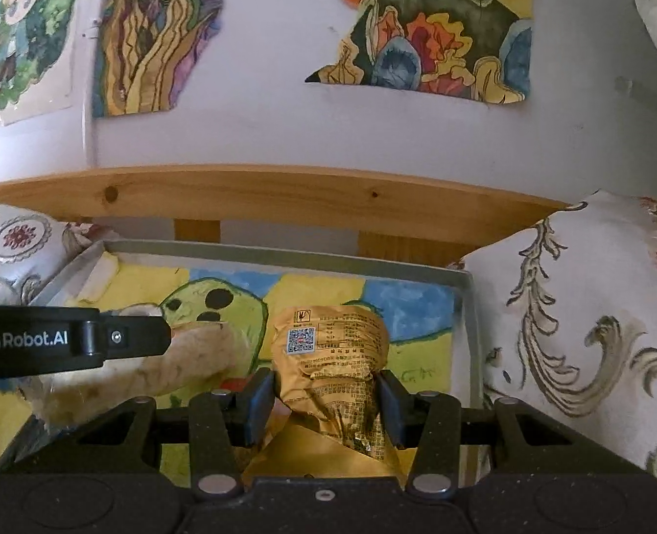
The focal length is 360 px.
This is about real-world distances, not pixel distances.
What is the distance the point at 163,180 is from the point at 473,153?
0.325 m

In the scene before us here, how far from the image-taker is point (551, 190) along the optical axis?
0.356 meters

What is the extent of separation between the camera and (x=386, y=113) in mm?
358

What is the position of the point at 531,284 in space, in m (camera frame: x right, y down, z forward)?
(0.132, 0.010, 0.212)

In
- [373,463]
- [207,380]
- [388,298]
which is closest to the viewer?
[373,463]

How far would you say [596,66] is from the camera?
292 mm

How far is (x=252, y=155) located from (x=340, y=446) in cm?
34.7

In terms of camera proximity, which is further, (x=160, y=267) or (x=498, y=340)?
(x=160, y=267)

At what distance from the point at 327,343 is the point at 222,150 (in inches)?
12.66

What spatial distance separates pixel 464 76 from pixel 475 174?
0.108 metres

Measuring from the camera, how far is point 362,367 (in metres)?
0.136

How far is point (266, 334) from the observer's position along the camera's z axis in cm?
25.1

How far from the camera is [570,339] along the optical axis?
171mm

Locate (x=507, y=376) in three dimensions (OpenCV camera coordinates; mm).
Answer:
(101, 60, 182)

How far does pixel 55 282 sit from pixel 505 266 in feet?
1.288

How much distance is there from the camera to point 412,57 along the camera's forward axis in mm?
332

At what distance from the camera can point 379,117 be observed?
14.18 inches

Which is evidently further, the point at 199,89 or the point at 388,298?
the point at 199,89

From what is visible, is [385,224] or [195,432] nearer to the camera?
[195,432]

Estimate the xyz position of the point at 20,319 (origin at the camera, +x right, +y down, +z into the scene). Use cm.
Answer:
(-7.9, 1.2, 6.8)

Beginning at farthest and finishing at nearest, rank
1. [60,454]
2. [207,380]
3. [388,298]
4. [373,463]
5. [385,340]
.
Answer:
[388,298] → [207,380] → [385,340] → [373,463] → [60,454]

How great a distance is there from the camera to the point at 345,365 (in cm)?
13.7

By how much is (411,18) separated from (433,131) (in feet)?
0.421
